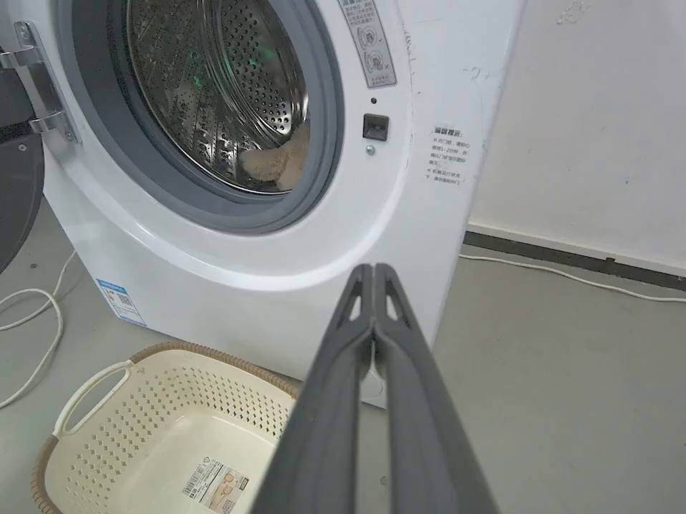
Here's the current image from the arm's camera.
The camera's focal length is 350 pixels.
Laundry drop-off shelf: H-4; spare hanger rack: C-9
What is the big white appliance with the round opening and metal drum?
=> It is a front-loading washing machine.
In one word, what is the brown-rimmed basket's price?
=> Unknown
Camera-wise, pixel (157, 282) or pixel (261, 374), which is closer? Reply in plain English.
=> Looks like pixel (261, 374).
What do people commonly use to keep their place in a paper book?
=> A bookmark
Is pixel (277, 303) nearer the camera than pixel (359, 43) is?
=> Nope.
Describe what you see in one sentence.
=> My gripper is in front of a white front-loading washing machine with its door open, and a cream plastic basket sits on the grey floor nearby.
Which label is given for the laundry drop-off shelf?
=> The laundry drop-off shelf is labelled H-4.
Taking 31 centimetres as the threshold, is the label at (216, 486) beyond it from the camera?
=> Yep.
